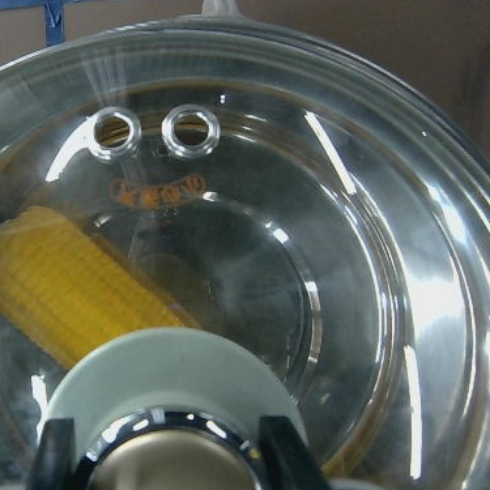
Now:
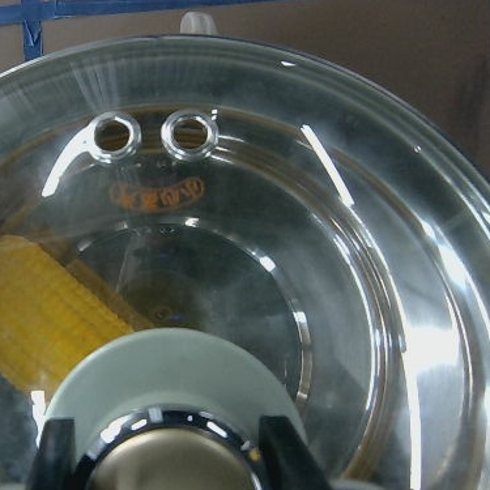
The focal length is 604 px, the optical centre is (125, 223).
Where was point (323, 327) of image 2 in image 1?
[335, 295]
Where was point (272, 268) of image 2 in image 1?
[285, 240]
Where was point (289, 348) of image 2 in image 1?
[299, 316]
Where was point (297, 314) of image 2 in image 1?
[308, 283]
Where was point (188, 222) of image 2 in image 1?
[206, 196]
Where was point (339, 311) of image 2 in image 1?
[350, 279]
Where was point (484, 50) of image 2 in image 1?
[488, 33]
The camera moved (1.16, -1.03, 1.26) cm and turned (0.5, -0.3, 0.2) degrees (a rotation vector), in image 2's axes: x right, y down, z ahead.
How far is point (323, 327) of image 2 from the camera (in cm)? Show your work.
In image 1: (335, 295)
Lens distortion: small
With the camera's turn undone = (335, 295) rotated by (-0.5, 0.3, -0.2) degrees = (339, 300)
Disparity in y = 300 - 327 = -27 px
Pixels from centre = 300 - 223 = 77 px
Depth = (focal length × move down - pixels from centre × move ahead) / disparity = (604 × (-1.03) - 77 × 1.26) / (-27) = (-622.12 - 97.02) / (-27) = -719.14 / (-27) = 26.6 cm
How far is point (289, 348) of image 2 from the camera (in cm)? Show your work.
In image 1: (299, 316)
Lens distortion: small
With the camera's turn undone = (299, 316) rotated by (-0.5, 0.3, -0.2) degrees = (303, 321)
Disparity in y = 321 - 348 = -27 px
Pixels from centre = 321 - 223 = 98 px
Depth = (focal length × move down - pixels from centre × move ahead) / disparity = (604 × (-1.03) - 98 × 1.26) / (-27) = (-622.12 - 123.48) / (-27) = -745.6 / (-27) = 27.6 cm
